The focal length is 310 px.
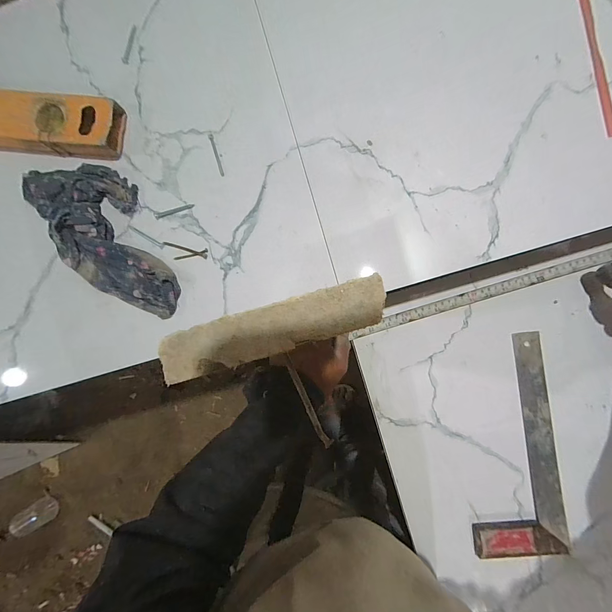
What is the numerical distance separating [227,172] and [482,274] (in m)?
0.377

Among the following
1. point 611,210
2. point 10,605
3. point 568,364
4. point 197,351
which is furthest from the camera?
point 10,605

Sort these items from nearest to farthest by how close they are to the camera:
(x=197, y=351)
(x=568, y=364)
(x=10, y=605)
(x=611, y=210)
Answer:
1. (x=197, y=351)
2. (x=611, y=210)
3. (x=568, y=364)
4. (x=10, y=605)

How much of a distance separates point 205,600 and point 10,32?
0.685m

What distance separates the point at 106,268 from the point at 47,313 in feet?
0.303

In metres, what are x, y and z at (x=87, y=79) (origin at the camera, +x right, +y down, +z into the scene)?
(-0.271, -0.282, 0.409)

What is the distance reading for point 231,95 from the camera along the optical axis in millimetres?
391

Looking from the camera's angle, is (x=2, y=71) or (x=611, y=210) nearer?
(x=611, y=210)

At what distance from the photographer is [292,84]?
1.265ft

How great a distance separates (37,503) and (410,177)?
1741mm

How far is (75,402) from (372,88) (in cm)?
141.6

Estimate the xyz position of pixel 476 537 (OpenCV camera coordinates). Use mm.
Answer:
(239, 323, 415)

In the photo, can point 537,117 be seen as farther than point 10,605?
No

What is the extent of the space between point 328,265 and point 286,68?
247mm

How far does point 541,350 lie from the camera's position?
43.1 centimetres

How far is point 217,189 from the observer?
0.384 meters

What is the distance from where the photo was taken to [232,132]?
0.387m

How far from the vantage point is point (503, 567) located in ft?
1.359

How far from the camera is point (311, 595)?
225mm

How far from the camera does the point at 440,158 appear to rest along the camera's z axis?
0.358m

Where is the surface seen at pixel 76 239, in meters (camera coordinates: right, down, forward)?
(-0.267, -0.077, 0.377)

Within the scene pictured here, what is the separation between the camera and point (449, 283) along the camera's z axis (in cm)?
45.4

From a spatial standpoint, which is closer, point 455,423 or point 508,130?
point 508,130
